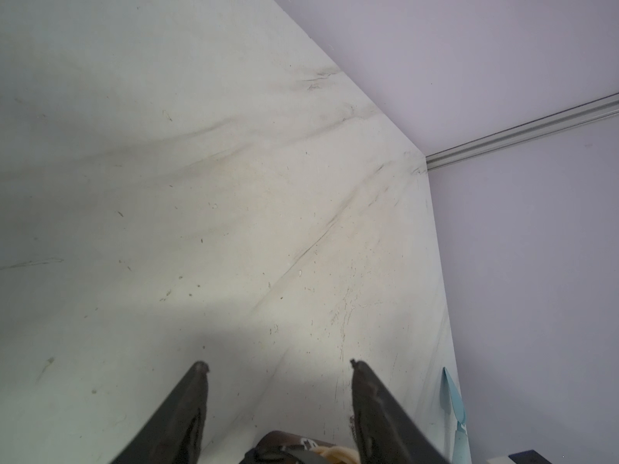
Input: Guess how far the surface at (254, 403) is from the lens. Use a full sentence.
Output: The estimated depth of the surface at (254, 403) from the camera is 7.3 in.
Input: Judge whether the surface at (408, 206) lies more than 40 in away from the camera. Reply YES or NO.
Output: NO
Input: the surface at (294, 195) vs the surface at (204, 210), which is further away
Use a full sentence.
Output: Of the surface at (294, 195) and the surface at (204, 210), the one farther from the camera is the surface at (294, 195).
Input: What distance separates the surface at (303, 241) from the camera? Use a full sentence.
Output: From the lens, the surface at (303, 241) is about 10.1 in away.
